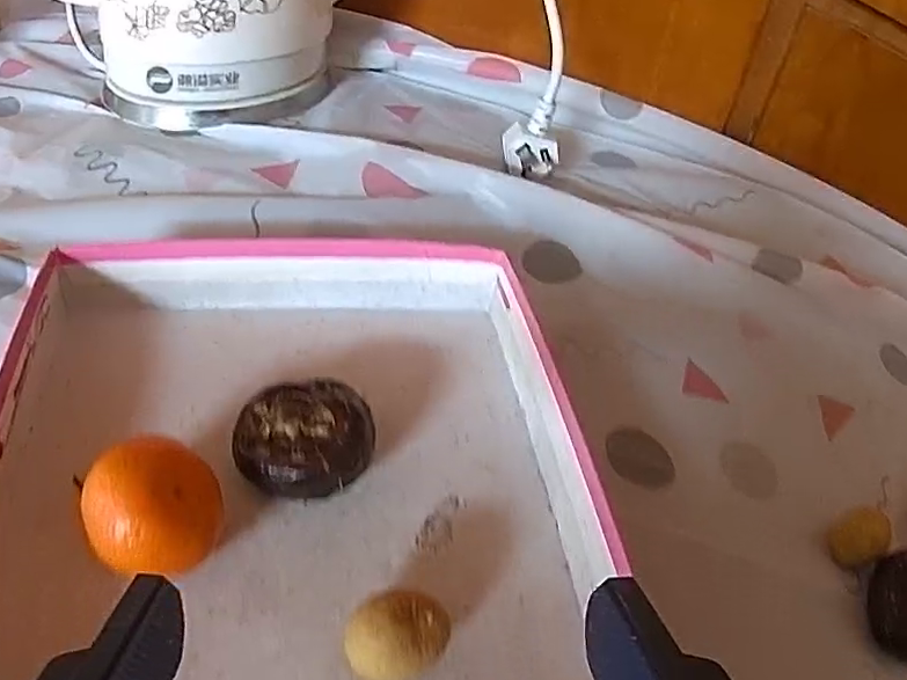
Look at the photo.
Input: Rotate the picture 90 degrees clockwise. Does the orange @ column 146, row 496 end up above or below the dark round fruit @ column 301, row 438?
Output: Above.
Input: After trading the spots of the dark round fruit @ column 301, row 438 and the orange @ column 146, row 496, which way would the orange @ column 146, row 496 have moved in the picture, left or right?
Output: Right.
